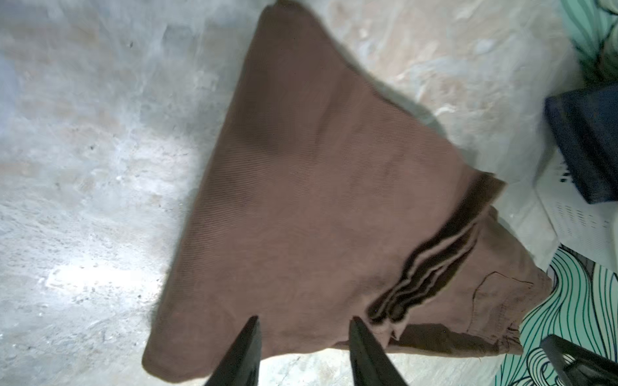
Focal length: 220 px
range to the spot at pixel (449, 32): 23.1 centimeters
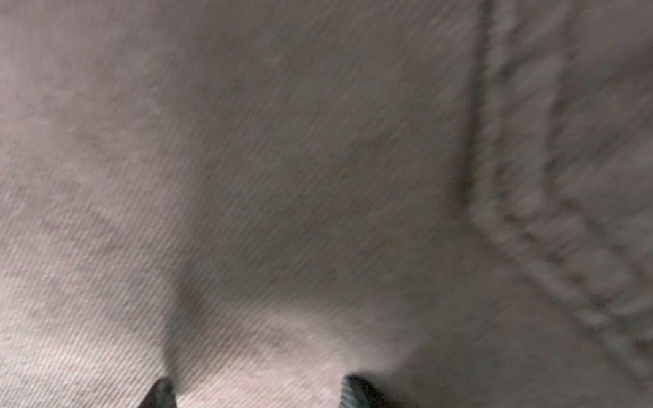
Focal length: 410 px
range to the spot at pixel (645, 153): 7.0 centimeters
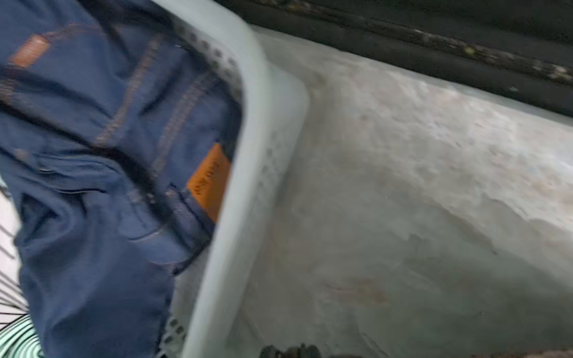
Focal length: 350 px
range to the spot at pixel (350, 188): 24.9 centimeters
